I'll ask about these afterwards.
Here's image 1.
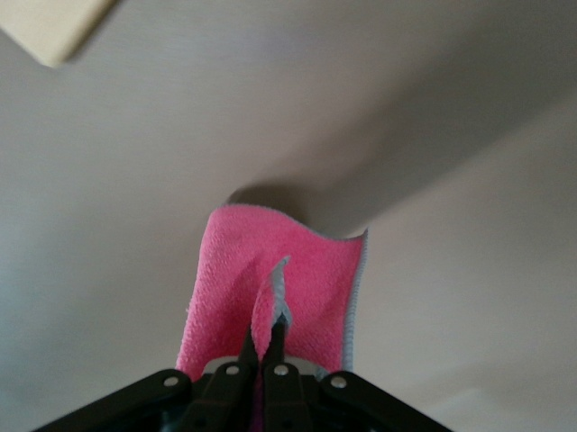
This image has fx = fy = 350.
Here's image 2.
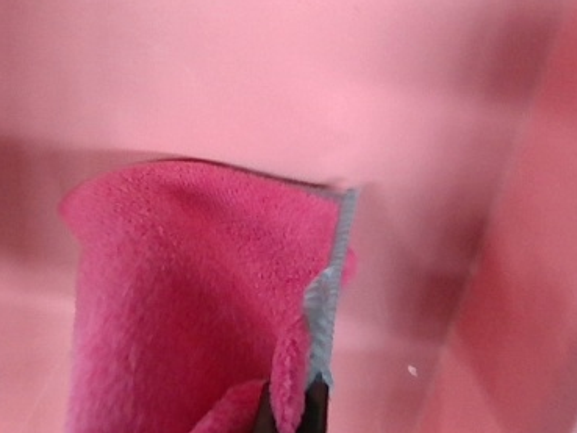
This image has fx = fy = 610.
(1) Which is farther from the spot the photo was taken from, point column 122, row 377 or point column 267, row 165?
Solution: Point column 267, row 165.
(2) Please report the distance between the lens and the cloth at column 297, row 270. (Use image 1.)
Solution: 0.22m.
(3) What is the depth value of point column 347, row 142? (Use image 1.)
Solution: 0.26m.
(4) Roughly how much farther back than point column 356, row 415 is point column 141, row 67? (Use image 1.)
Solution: 0.14m.
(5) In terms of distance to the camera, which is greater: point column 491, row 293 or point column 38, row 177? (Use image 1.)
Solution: Point column 491, row 293.
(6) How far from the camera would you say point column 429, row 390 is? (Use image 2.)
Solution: 0.31m.
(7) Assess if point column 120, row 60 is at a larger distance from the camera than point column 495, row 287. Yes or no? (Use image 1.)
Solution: No.
